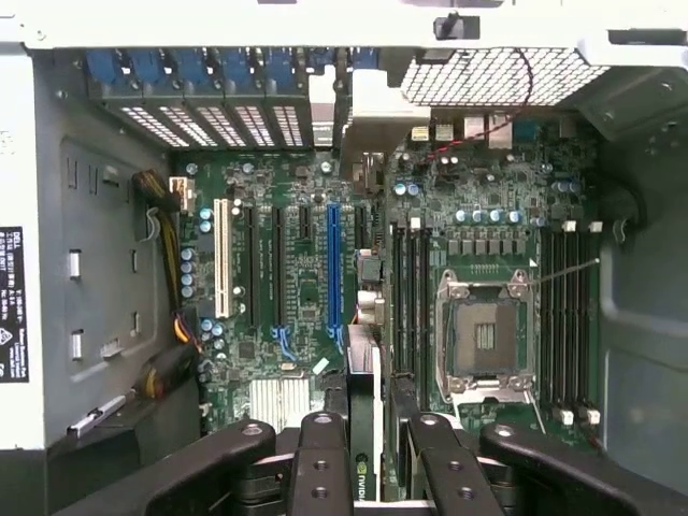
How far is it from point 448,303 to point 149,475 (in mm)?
271

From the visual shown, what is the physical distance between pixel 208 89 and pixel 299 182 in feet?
0.391

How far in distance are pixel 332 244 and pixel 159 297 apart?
0.129 meters

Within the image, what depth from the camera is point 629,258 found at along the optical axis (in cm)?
30.2

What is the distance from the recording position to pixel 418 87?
249 millimetres

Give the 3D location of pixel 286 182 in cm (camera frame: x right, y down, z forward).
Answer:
(-4.3, -6.1, 32.0)

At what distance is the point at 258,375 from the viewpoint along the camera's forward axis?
32.0cm

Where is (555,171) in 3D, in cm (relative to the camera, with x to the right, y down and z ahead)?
(16.5, -7.1, 32.7)

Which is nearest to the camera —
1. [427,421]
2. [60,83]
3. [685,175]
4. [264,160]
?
[427,421]

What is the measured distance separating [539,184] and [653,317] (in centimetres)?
12.1

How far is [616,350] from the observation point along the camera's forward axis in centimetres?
31.3

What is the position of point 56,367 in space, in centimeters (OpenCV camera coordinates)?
(-12.7, 4.6, 18.5)

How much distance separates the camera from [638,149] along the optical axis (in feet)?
0.930

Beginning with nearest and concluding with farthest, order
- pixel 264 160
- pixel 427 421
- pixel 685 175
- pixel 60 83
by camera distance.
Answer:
pixel 427 421
pixel 60 83
pixel 685 175
pixel 264 160

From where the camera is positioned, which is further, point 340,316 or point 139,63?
point 340,316

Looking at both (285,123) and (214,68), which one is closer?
(214,68)

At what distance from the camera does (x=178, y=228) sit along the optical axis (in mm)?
317

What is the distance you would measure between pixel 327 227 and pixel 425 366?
5.07 inches

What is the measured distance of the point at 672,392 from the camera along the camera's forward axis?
26.3 centimetres

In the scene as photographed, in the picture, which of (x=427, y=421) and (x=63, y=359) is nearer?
(x=427, y=421)

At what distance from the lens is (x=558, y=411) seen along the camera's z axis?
0.316m

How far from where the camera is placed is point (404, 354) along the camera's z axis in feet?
1.058

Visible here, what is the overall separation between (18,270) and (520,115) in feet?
1.018
